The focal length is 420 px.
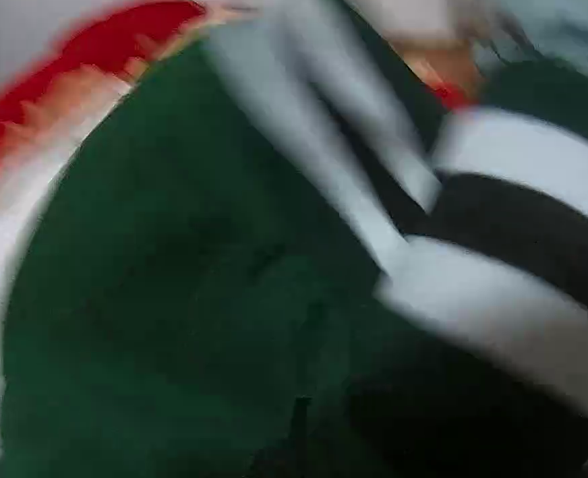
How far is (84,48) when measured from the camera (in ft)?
2.432

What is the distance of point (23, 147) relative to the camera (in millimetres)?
492

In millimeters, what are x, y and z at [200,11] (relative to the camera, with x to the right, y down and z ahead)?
(-266, -635, 997)

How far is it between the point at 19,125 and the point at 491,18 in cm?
92.9

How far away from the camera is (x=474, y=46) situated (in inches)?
32.90

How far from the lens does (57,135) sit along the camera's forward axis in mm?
520

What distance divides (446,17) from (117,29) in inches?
34.47

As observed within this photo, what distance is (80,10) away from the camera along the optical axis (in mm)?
1063

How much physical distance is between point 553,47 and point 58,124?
0.932 meters

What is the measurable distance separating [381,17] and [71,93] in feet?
2.806

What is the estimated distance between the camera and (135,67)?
70.4 centimetres

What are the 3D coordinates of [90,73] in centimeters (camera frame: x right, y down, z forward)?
(-37.9, -31.8, 65.5)

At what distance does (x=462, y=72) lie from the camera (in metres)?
0.854

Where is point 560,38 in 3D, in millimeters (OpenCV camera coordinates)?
(544, -460, 669)

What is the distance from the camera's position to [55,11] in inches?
41.52

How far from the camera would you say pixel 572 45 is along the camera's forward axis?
2.181ft
